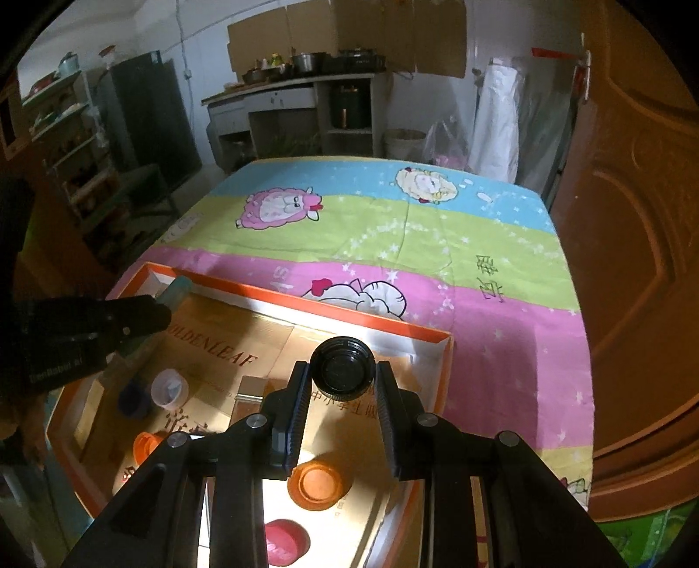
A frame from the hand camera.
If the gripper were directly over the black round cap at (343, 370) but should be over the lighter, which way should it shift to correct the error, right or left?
Left.
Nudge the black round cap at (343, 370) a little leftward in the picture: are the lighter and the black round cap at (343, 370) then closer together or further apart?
Closer together.
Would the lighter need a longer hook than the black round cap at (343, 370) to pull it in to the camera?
Yes.
